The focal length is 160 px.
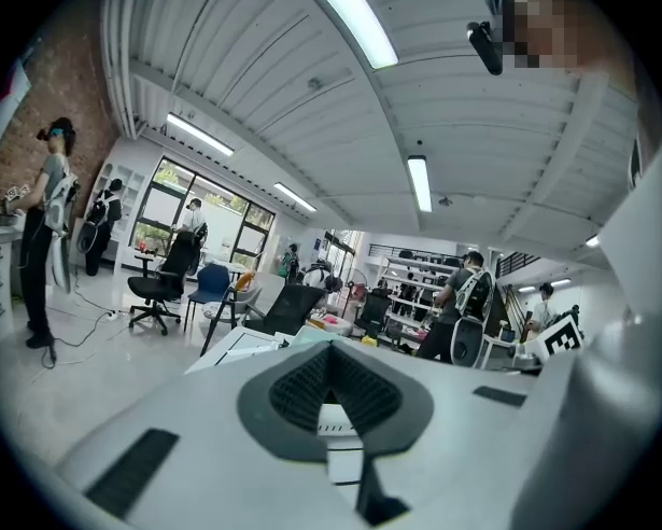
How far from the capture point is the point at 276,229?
4.376 metres

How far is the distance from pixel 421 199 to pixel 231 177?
4.045 meters

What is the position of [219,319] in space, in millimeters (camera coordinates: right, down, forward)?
(-1010, 496, 1258)

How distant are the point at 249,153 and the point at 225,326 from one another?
9.993 feet

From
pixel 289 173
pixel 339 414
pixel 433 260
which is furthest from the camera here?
pixel 433 260

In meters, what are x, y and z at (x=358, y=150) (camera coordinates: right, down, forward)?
(0.399, -1.615, 1.991)

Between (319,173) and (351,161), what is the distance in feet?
2.602

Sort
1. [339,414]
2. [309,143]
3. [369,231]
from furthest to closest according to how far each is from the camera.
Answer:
[369,231], [309,143], [339,414]

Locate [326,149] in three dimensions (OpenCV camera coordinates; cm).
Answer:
(-5.9, -173.2, 212.1)

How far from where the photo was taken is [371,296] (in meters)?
3.118

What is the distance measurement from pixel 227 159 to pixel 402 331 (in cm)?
455.7

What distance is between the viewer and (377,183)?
2.634 m

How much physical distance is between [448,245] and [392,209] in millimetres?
1941

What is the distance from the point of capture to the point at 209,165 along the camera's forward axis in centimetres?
278.0

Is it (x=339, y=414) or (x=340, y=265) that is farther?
(x=340, y=265)

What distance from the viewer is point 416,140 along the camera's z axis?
1509mm

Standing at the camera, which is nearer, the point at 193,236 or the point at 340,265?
the point at 193,236

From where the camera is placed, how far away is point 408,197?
2.714m

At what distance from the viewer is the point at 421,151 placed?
1.636 metres

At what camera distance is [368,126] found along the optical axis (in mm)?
1545

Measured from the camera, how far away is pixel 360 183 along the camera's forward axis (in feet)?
9.182

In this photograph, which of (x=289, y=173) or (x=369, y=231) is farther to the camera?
(x=369, y=231)

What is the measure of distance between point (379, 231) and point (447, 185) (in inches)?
84.03
